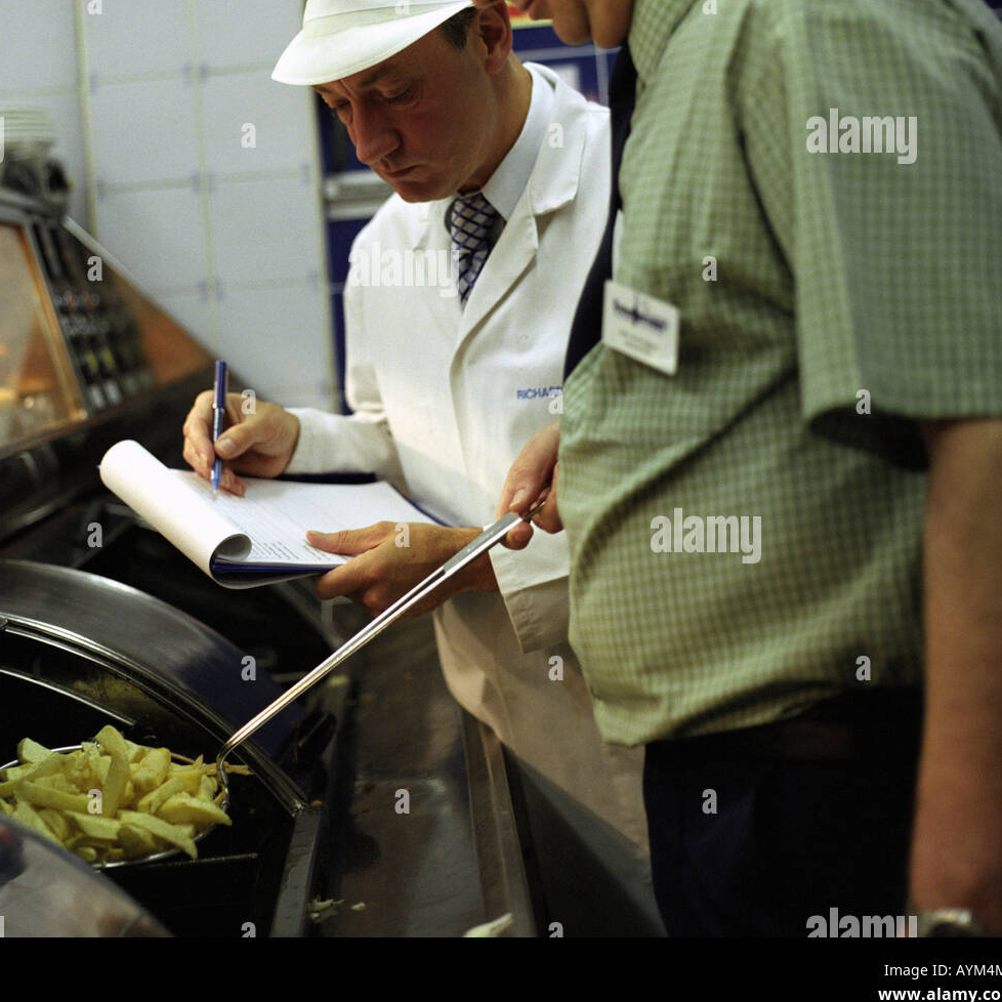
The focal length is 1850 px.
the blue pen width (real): 1 centimeter
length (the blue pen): 13 centimeters
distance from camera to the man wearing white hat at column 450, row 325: 201 centimeters
